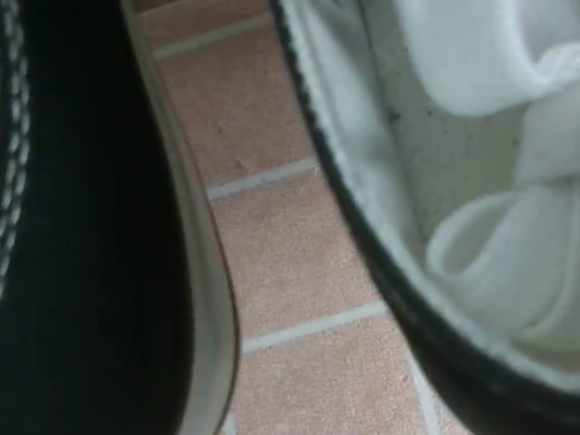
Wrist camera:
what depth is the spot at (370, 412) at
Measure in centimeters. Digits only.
23.5
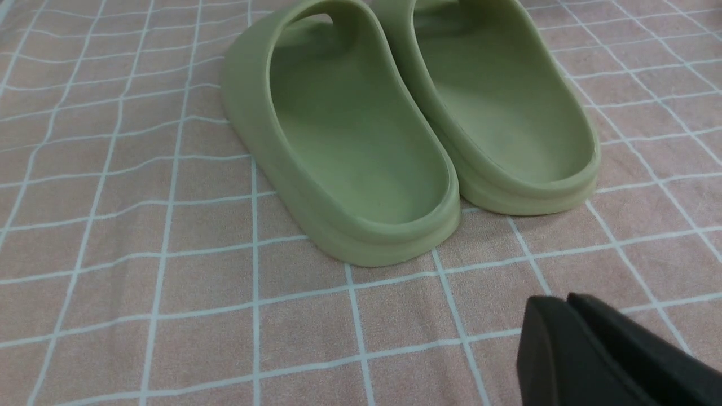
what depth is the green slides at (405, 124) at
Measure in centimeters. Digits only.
30.3
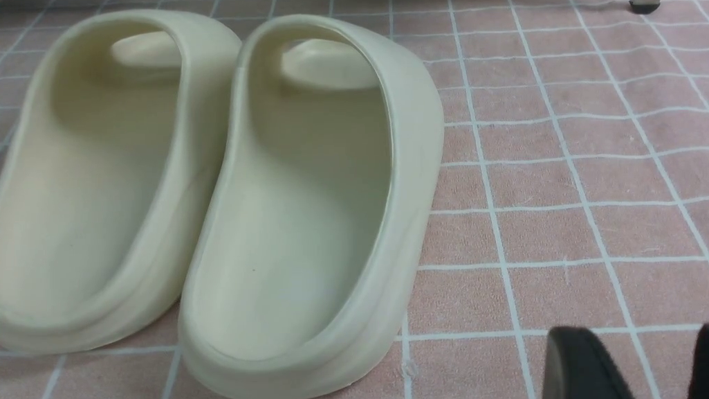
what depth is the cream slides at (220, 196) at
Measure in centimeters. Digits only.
32.1
